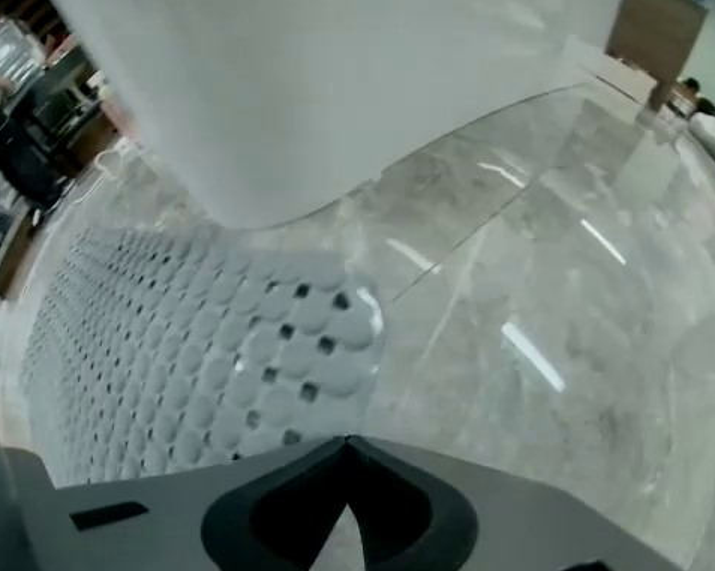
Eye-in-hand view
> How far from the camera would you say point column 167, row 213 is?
27.0 cm
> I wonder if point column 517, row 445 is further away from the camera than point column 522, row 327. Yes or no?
No
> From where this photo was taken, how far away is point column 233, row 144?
13.2 cm
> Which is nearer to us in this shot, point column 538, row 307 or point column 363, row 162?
Point column 538, row 307
